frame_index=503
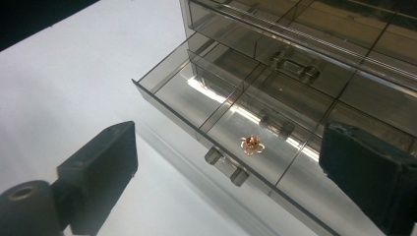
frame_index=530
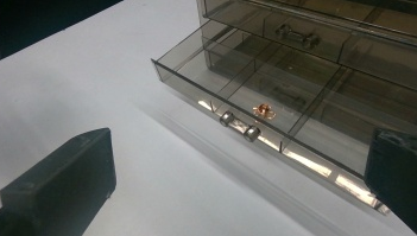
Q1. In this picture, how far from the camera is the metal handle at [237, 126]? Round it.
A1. Its depth is about 21 cm.

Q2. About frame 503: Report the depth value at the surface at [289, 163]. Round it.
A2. That's 20 cm.

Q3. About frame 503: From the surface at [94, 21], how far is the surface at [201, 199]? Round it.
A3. Close to 35 cm.

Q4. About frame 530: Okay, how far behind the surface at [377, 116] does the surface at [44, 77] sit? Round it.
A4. 16 cm behind.

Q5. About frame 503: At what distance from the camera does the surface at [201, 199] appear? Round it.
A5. Roughly 19 cm from the viewpoint.

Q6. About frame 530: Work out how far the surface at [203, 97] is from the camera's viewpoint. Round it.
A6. The surface at [203, 97] sits about 23 cm away.

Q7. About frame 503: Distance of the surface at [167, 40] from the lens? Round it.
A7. That's 32 cm.

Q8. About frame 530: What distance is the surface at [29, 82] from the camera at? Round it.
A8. Maybe 36 cm.

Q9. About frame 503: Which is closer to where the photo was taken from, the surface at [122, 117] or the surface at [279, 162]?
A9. It looks like the surface at [279, 162] is nearer.

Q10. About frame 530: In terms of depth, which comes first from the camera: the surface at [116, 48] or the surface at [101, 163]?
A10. The closer one is the surface at [101, 163].

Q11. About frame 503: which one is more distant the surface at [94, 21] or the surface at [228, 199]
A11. The surface at [94, 21] is farther.

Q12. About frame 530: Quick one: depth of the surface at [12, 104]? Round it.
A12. About 33 cm from the camera.

